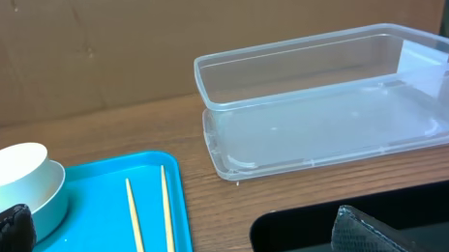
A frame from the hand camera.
If the gripper visits the white cup and then comes home, is the outward part of the trip rightward as seen from the wrist camera?

no

Say someone nudges the white cup straight away from the middle of the picture. Would it slide left or right?

left

